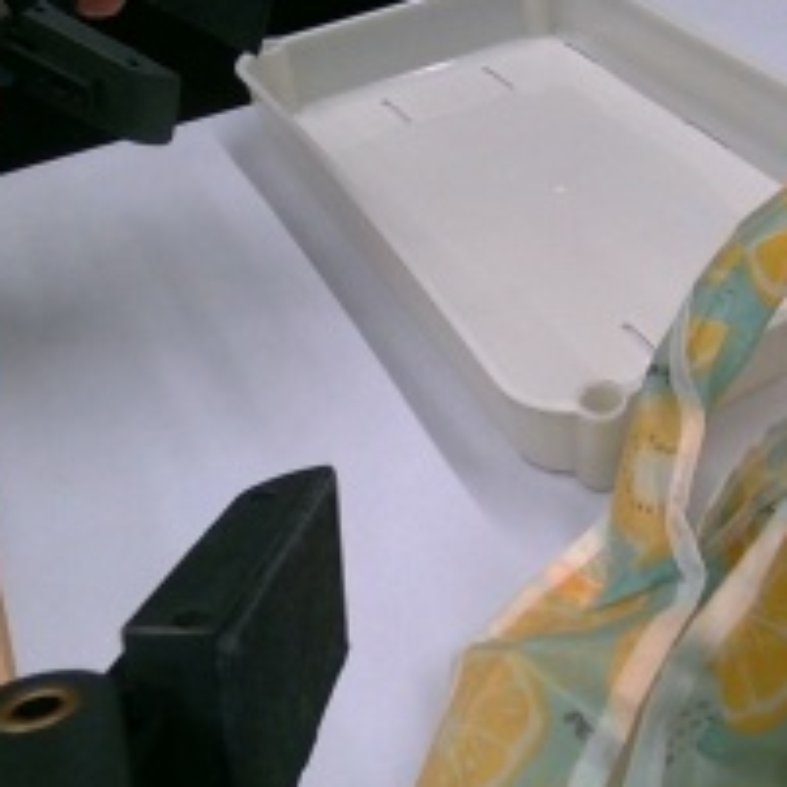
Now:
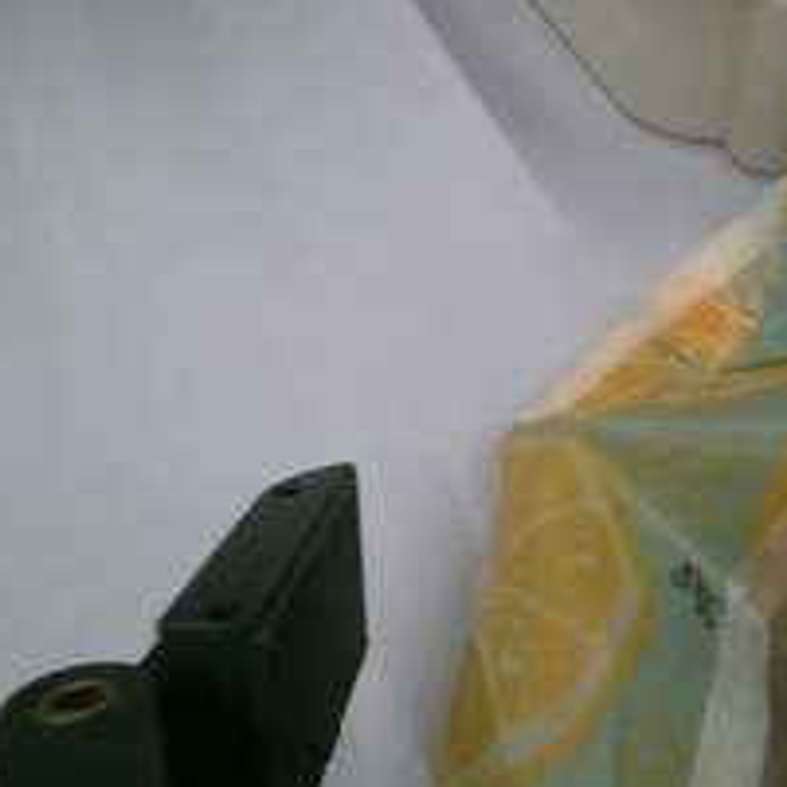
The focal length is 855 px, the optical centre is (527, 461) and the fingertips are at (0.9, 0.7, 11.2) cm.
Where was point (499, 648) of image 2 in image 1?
[464, 756]
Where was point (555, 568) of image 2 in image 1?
[496, 716]
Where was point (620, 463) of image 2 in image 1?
[535, 662]
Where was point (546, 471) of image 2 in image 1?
[494, 668]
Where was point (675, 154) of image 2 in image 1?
[551, 480]
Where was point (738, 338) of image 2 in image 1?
[592, 593]
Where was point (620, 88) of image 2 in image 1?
[518, 443]
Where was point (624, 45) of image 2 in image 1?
[516, 427]
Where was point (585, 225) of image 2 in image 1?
[502, 526]
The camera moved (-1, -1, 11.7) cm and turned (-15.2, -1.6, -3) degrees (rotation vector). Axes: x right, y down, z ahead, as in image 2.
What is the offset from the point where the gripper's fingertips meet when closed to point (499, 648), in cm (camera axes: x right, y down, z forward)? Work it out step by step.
In image 1: (464, 756)
Lens distortion: small
With the camera's turn undone = (464, 756) rotated by (15.2, 1.6, 3) degrees = (482, 515)
Shift in y = 515 − 648 = -133 px
Pixels from centre = 515 − 461 = 54 px
Depth = (focal length × move down − pixels from centre × move ahead) ÷ shift = (855 × (-1) − 54 × 11.7) ÷ (-133) = (-855 − 631.8) ÷ (-133) = -1486.8 ÷ (-133) = 11.2 cm
Right of the camera = (x − centre x) × depth ÷ focal length = (499 − 527) × 11.2 ÷ 855 = -0.4 cm
Down from the camera = (y − centre y) × depth ÷ focal length = (648 − 461) × 11.2 ÷ 855 = 2.4 cm
From the fingertips = (right, down, depth) − fingertips = (-0.4, 2.4, 11.2) − (0.9, 0.7, 11.2) = (-1.3, 1.7, 0.0) cm
Between the fingers? maybe
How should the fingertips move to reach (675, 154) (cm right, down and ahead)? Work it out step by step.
In image 1: (551, 480)
Lens distortion: small
With the camera's turn undone = (551, 480) rotated by (15.2, 1.6, 3) degrees = (581, 251)
Shift in y = 251 − 154 = 97 px
Pixels from centre = 251 − 461 = -210 px
Depth = (focal length × move down − pixels from centre × move ahead) ÷ shift = (855 × (-1) − (-210) × 11.7) ÷ 97 = (-855 − (-2457)) ÷ 97 = 1602 ÷ 97 = 16.5 cm
Right of the camera = (x − centre x) × depth ÷ focal length = (675 − 527) × 16.5 ÷ 855 = 2.9 cm
Down from the camera = (y − centre y) × depth ÷ focal length = (154 − 461) × 16.5 ÷ 855 = -5.9 cm
From the fingertips = (right, down, depth) − fingertips = (2.9, -5.9, 16.5) − (0.9, 0.7, 11.2) = (2.0, -6.6, 5.3) cm
Between the fingers? no
